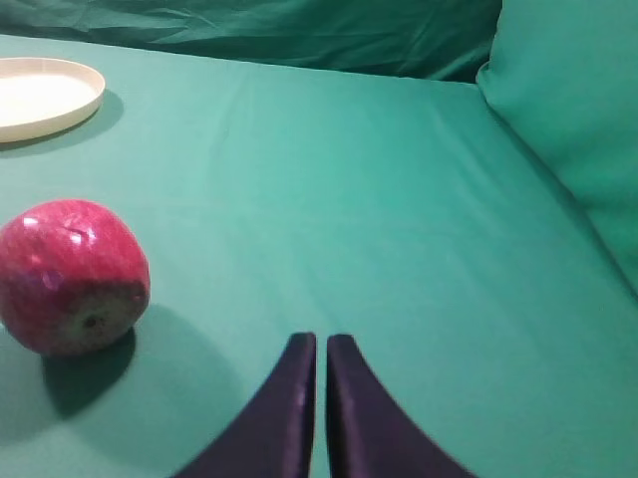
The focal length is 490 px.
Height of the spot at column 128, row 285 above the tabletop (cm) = 5.0
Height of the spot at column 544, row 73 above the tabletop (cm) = 7.6
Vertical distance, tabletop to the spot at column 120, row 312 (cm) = 3.6
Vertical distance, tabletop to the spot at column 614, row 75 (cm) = 11.2
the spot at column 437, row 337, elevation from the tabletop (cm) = 0.0
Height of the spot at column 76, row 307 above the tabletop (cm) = 5.1
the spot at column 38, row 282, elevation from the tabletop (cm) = 6.4
